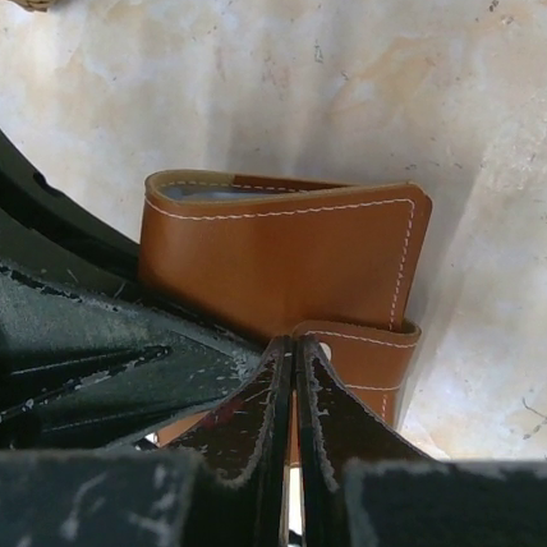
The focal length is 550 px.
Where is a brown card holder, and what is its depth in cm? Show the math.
Position in the image: (281, 253)
Edge pixels: (142, 280), (405, 304)
Span in pixels = √((405 − 142)² + (304 − 280)²) = 264 px
True span ≈ 6.9 cm
Distance from the camera = focal length × true span ÷ span in pixels = 550 × 6.9 ÷ 264 = 14.4 cm
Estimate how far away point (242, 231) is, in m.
0.130
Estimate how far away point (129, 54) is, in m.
0.213
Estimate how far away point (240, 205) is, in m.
0.126
